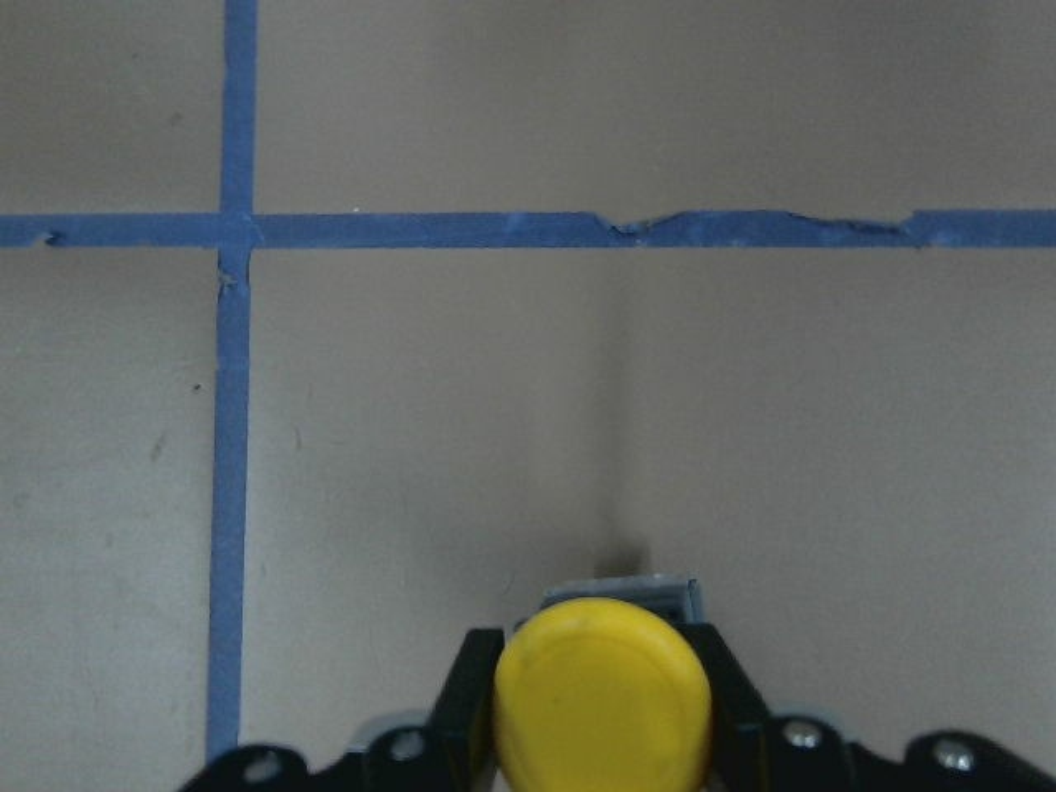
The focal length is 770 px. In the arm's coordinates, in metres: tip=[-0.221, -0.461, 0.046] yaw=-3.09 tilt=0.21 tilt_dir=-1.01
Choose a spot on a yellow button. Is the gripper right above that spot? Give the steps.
Yellow button: pixel (603, 692)
Going straight down, the gripper lands at: (587, 672)
Gap right in the picture ≈ 0.004 m
Gap up in the picture ≈ 0.005 m (measured parallel to the ground, though from here the point appears below the landing spot)
Picture right, in the arm's axes = (cos(yaw), sin(yaw)) = (cos(-3.09), sin(-3.09)) = (-0.999, -0.052)
Picture up, in the arm's axes = (-sin(yaw), cos(yaw)) = (0.052, -0.999)
Move = gap right * picture right + gap up * picture up = 0.004 * (-0.999, -0.052) + 0.005 * (0.052, -0.999) = (-0.004, -0.005) m
New position = tip + move = (-0.221, -0.461) + (-0.004, -0.005) = (-0.225, -0.466) m
Length of the move = sqrt((-0.004)^2 + (-0.005)^2) = 0.006 m
Lined up (within 0.02 m)? 0.006 < 0.02, so yes
